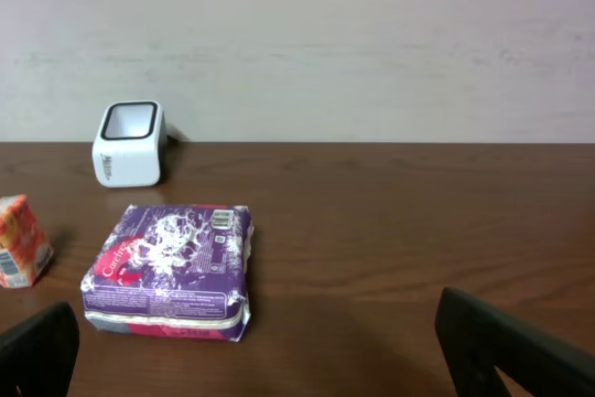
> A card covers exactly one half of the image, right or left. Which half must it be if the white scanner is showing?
right
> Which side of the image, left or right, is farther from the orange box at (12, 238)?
right
